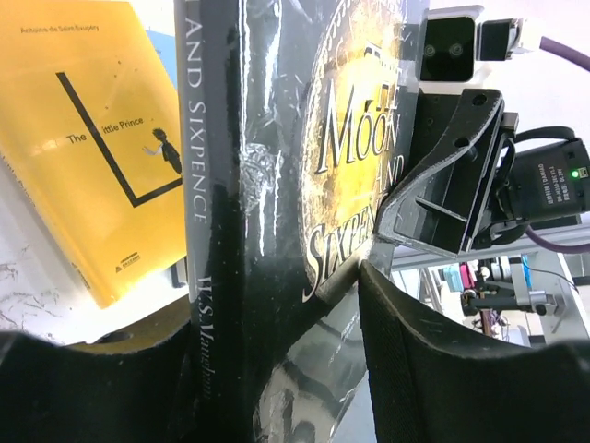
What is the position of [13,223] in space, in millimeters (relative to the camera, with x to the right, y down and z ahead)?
(-191, 1, 238)

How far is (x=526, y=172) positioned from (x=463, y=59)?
9.5cm

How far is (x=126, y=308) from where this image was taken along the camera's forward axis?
296 mm

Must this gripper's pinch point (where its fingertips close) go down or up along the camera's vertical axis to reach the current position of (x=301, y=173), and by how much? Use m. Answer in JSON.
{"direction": "up", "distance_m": 0.031}

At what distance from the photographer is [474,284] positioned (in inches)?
53.48

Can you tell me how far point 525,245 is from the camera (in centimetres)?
73.1

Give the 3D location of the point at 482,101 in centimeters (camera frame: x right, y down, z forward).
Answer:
(10.5, -7.0, 20.6)

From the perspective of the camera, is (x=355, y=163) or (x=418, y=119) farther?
(x=418, y=119)

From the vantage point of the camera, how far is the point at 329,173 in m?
0.107

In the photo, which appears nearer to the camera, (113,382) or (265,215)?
(113,382)

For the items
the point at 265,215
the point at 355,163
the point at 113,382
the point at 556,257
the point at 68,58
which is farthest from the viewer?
the point at 556,257

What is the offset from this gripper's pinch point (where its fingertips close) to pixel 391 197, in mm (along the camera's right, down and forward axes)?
(43, -30, 13)

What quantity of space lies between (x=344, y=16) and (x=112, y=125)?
240 millimetres

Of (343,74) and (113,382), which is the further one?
(343,74)

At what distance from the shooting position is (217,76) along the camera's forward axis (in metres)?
0.065

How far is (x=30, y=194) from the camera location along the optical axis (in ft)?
0.768

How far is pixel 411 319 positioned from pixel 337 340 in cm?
5.8

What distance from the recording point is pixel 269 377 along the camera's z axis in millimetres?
93

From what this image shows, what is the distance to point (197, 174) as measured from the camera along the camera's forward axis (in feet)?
0.232

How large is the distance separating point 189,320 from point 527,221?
26.9 centimetres

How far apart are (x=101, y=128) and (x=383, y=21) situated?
0.230 metres

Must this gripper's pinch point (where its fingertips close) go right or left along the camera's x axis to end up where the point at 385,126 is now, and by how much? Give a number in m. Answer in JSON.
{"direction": "right", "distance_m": 0.038}

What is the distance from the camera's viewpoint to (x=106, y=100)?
0.278 meters

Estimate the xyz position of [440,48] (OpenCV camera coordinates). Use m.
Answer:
(0.094, -0.116, 0.239)

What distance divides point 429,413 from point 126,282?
0.833 feet

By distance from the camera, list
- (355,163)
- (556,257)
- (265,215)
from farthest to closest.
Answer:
(556,257) > (355,163) > (265,215)

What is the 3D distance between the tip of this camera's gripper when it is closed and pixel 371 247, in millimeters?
36
